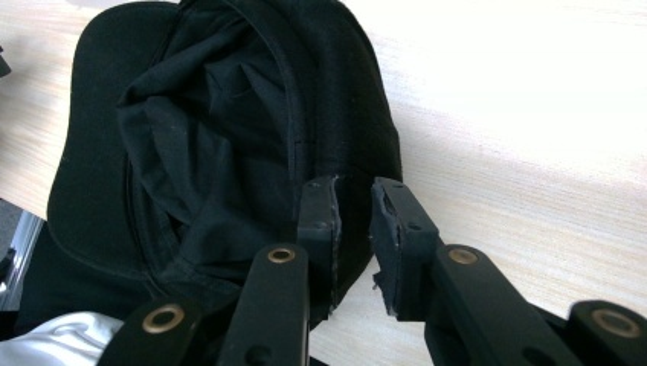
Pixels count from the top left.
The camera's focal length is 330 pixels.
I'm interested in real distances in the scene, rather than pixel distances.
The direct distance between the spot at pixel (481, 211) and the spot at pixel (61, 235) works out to 286 mm.
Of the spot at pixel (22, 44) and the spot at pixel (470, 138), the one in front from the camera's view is the spot at pixel (470, 138).
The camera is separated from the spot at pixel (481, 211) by 218 mm.
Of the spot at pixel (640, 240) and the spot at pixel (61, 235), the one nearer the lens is the spot at pixel (640, 240).
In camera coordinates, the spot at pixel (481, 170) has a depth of 220 mm.
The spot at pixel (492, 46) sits 226 mm from the camera.
